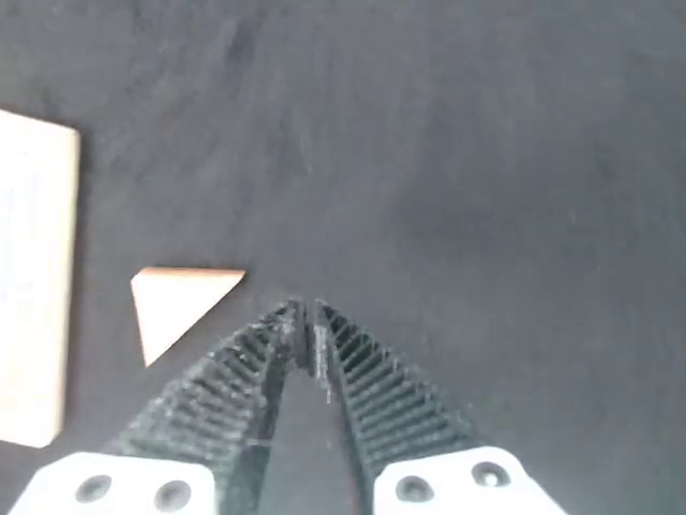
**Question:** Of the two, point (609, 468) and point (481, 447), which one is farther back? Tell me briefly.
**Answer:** For point (609, 468) versus point (481, 447), the deeper object is point (609, 468).

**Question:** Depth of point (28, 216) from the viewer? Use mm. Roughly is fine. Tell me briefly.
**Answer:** The distance between the lens and point (28, 216) is 156 millimetres.

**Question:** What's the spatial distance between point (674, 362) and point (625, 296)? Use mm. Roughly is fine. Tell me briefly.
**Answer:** Between point (674, 362) and point (625, 296), the distance is 36 millimetres.

